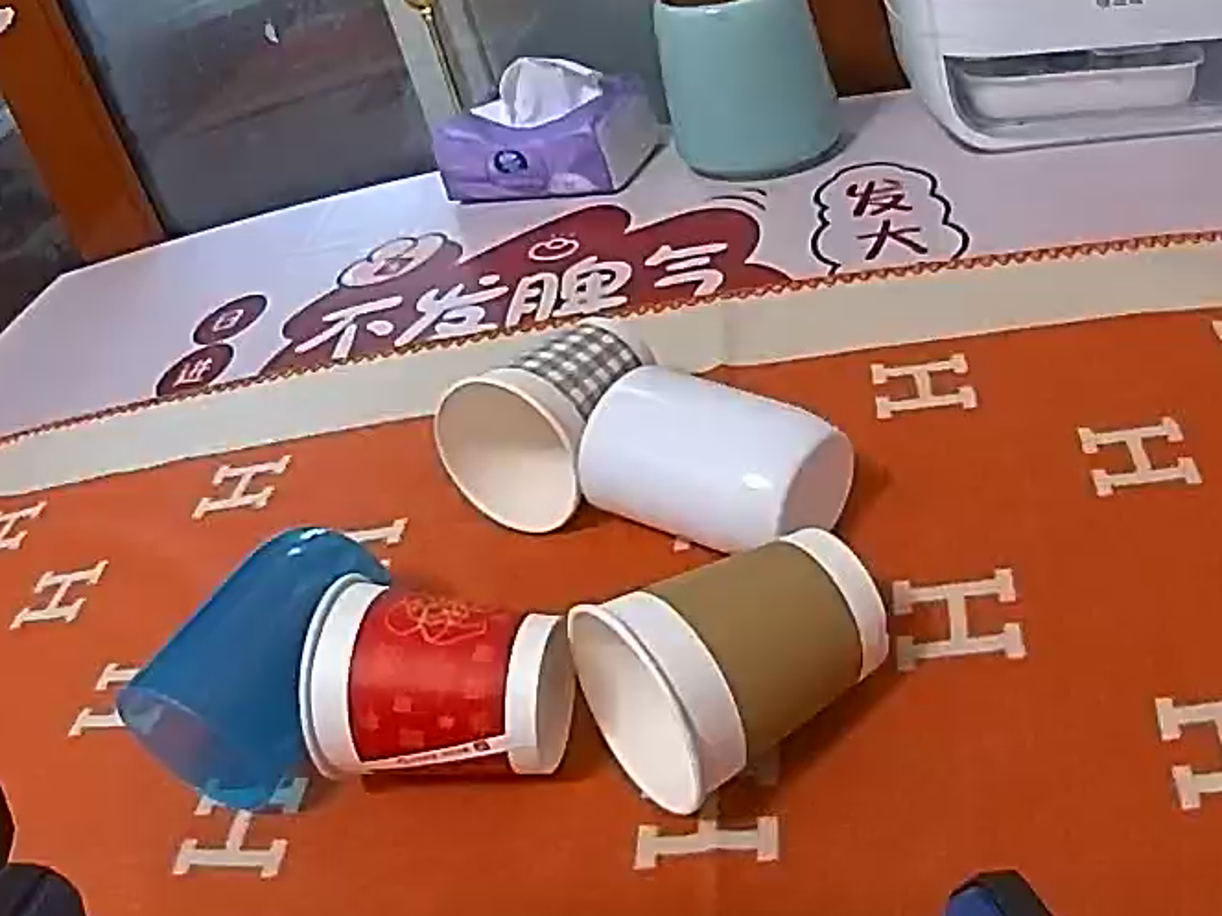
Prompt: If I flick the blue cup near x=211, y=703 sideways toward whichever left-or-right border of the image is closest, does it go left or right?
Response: Left

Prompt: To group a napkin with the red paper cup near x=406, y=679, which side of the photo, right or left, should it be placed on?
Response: Left

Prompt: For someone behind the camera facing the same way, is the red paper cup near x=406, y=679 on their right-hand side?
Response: No

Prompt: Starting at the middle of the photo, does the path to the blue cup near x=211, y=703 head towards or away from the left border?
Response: Towards

